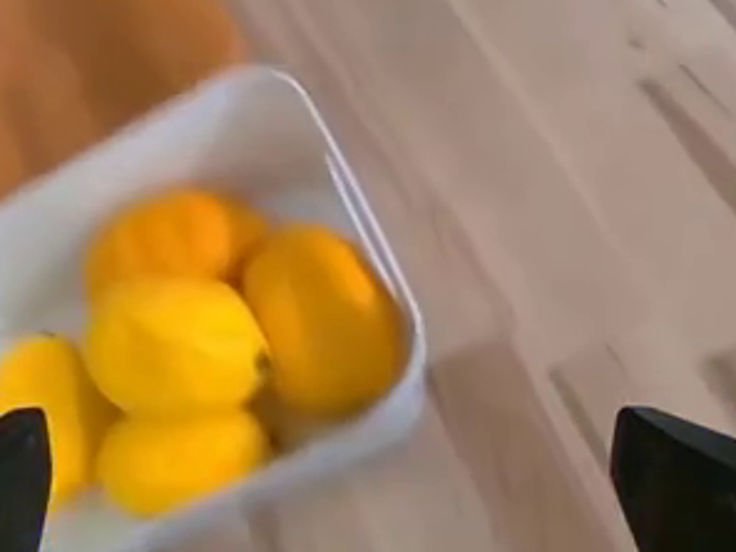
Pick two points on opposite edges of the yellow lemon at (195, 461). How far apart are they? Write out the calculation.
Real span ≈ 6.4 cm
Edges: (97, 469), (266, 457)
Apparent span = √((266 − 97)² + (469 − 457)²) = 169 px
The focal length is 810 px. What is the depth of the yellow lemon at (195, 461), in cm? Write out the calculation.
Depth = focal length × real span / apparent span = 810 × 6.4 / 169 = 30.7 cm
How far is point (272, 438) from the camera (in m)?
0.30
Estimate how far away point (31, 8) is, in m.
0.45
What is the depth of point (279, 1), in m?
0.41
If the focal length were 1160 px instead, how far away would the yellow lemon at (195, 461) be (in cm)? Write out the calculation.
Depth = focal length × real span / apparent span = 1160 × 6.4 / 169 = 43.9 cm
